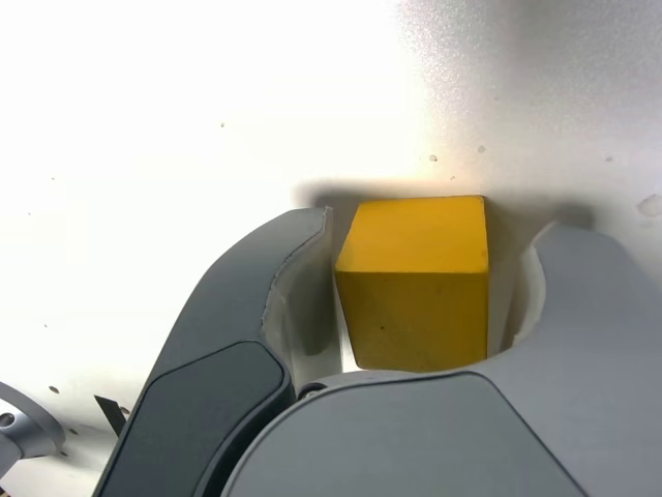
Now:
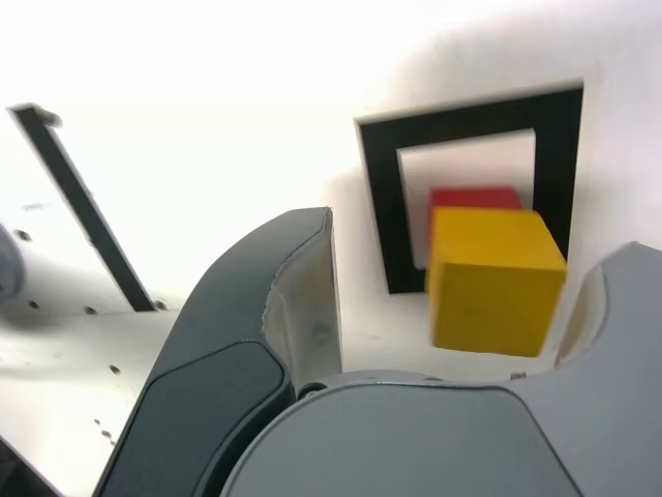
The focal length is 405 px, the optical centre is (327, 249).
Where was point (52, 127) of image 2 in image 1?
[121, 411]
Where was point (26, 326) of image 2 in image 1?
[51, 456]
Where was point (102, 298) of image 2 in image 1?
hidden
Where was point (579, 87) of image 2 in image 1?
out of view
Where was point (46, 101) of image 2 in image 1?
[122, 403]
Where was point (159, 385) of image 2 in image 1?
on the gripper
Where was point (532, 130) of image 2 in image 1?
out of view
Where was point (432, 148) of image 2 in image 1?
out of view
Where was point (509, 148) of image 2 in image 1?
out of view
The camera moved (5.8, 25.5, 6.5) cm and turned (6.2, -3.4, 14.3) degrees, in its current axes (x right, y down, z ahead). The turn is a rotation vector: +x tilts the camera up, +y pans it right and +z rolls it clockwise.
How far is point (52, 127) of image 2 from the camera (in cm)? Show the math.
In image 1: (121, 411)
Lens distortion: small
Corrected for the turn = (121, 411) rotated by (-6.2, 3.4, -14.3) degrees = (192, 504)
Shift in y = 504 - 127 = 377 px
Pixels from centre = 504 - 249 = 255 px
Depth = (focal length * move down - pixels from centre * move ahead) / shift = (405 * 25.5 - 255 * 6.5) / 377 = (10327.5 - 1657.5) / 377 = 8670 / 377 = 23.0 cm
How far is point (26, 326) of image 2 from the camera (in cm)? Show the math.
In image 1: (51, 456)
Lens distortion: small
Corrected for the turn = (51, 456) rotated by (-6.2, 3.4, -14.3) degrees = (133, 569)
Shift in y = 569 - 326 = 243 px
Pixels from centre = 569 - 249 = 320 px
Depth = (focal length * move down - pixels from centre * move ahead) / shift = (405 * 25.5 - 320 * 6.5) / 243 = (10327.5 - 2080) / 243 = 8247.5 / 243 = 33.9 cm
